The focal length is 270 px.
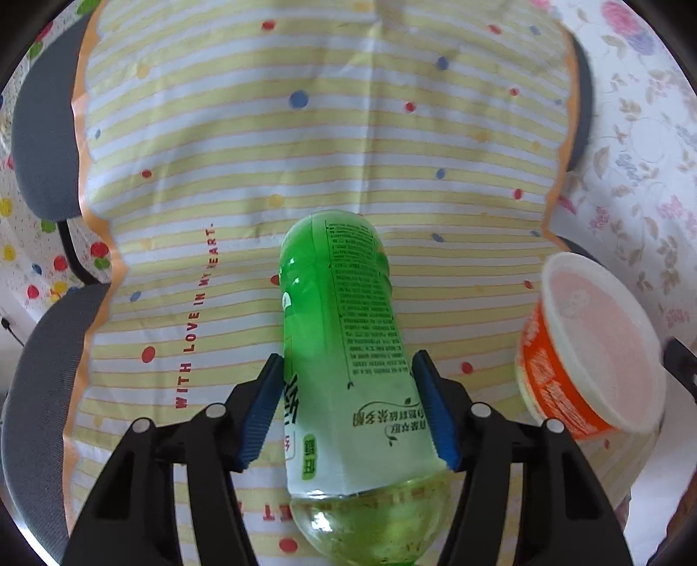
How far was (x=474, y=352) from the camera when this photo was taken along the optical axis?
18.0 cm

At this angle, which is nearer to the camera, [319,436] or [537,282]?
[319,436]

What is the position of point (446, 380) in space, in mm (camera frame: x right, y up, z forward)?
(36, -32, 91)

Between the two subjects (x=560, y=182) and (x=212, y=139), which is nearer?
(x=212, y=139)

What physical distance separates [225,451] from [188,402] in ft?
0.370

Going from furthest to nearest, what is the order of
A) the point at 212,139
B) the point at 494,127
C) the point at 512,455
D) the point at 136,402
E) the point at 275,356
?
the point at 494,127 > the point at 212,139 > the point at 136,402 > the point at 275,356 > the point at 512,455

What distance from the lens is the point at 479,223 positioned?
0.960 feet

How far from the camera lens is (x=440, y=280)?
0.230 metres

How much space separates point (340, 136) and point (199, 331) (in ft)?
0.640

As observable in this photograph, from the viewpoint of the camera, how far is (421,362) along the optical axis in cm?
10.2

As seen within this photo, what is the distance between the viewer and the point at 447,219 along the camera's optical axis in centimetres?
28.6

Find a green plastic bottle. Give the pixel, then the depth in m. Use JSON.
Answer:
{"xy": [344, 348], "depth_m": 0.103}

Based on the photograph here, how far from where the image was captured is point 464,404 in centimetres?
7.9

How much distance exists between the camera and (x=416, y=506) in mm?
104

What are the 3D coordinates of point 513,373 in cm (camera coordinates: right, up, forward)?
(12.5, -6.0, 16.9)

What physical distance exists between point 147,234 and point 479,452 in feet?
1.020

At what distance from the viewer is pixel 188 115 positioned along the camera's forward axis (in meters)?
0.147

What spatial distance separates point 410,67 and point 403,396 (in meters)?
0.244

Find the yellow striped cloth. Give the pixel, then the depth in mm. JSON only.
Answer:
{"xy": [305, 131], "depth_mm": 187}
